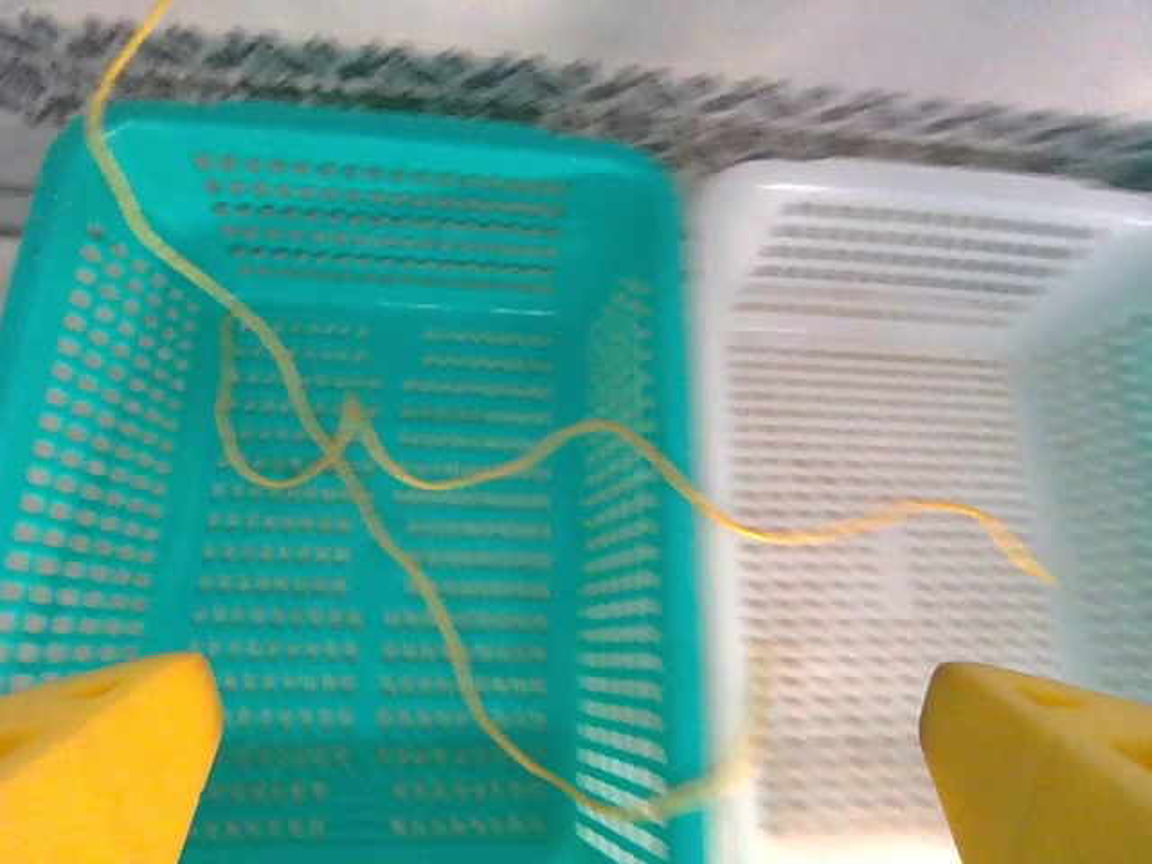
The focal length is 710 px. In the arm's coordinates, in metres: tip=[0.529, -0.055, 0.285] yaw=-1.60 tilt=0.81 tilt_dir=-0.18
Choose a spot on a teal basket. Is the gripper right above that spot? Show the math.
Teal basket: at (474, 278)
Spot straight below the gripper: (482, 692)
Gap right in the picture ~ -0.016 m
Gap up in the picture ~ 0.207 m
Picture right, in the arm's axes = (cos(yaw), sin(yaw)) = (cos(-1.60), sin(-1.60)) = (-0.029, -1.000)
Picture up, in the arm's axes = (-sin(yaw), cos(yaw)) = (1.000, -0.029)
Move = gap right * picture right + gap up * picture up = -0.016 * (-0.029, -1.000) + 0.207 * (1.000, -0.029) = (0.207, 0.010) m
Target = tip + move = (0.529, -0.055) + (0.207, 0.010) = (0.736, -0.045) m
Distance to move = sqrt(0.207**2 + 0.010**2) = 0.207 m
Lined up (within 0.02 m)? 0.207 >= 0.02, so no
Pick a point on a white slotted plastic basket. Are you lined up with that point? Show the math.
White slotted plastic basket: at (918, 332)
Spot straight below the gripper: (482, 692)
Gap right in the picture ~ 0.244 m
Gap up in the picture ~ 0.200 m
Picture right, in the arm's axes = (cos(yaw), sin(yaw)) = (cos(-1.60), sin(-1.60)) = (-0.029, -1.000)
Picture up, in the arm's axes = (-sin(yaw), cos(yaw)) = (1.000, -0.029)
Move = gap right * picture right + gap up * picture up = 0.244 * (-0.029, -1.000) + 0.200 * (1.000, -0.029) = (0.193, -0.250) m
Target = tip + move = (0.529, -0.055) + (0.193, -0.250) = (0.722, -0.305) m
Distance to move = sqrt(0.193**2 + (-0.250)**2) = 0.316 m
Lined up (within 0.02 m)? 0.316 >= 0.02, so no
